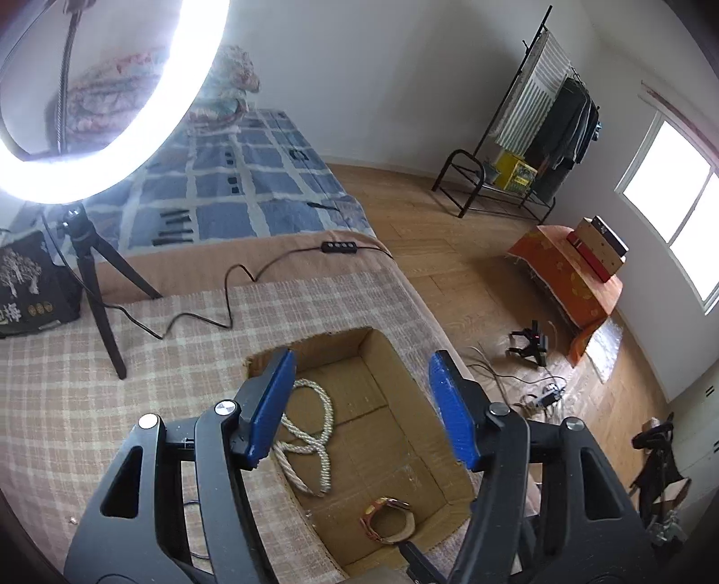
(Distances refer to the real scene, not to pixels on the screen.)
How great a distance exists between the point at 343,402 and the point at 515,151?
200.9 cm

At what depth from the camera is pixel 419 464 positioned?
0.919 ft

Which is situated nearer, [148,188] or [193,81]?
[193,81]

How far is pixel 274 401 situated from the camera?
0.09m

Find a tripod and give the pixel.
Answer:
(96, 287)

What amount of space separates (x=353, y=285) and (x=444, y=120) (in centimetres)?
172.3

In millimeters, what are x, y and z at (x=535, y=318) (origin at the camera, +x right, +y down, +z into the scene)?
(895, 176, 1210)

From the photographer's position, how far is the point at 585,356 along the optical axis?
1179 mm

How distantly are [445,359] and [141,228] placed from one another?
56.2 cm

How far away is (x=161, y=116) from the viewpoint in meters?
0.13

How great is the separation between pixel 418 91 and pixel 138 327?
178.3 centimetres

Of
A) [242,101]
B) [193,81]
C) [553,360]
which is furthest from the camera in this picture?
[553,360]

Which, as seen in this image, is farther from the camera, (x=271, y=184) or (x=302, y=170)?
(x=302, y=170)

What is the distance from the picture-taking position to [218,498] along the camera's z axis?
0.133ft

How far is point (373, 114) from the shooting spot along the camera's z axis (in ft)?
4.67

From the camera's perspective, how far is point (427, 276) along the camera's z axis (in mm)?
1112

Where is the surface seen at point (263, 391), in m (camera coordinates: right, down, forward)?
(-0.032, 0.036, 0.083)

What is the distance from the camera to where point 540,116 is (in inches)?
54.37
